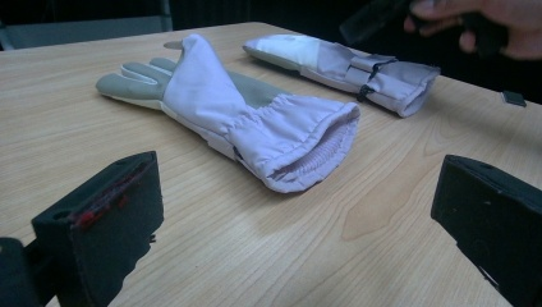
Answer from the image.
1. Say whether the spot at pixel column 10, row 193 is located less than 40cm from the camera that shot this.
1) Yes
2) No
1
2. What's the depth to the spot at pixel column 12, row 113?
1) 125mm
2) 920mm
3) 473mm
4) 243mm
4
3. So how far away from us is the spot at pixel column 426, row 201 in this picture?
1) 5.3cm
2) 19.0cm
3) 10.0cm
2
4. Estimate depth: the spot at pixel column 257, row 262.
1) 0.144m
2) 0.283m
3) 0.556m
1
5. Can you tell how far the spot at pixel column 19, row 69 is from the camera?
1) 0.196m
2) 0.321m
2
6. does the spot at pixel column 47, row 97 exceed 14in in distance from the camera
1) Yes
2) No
2
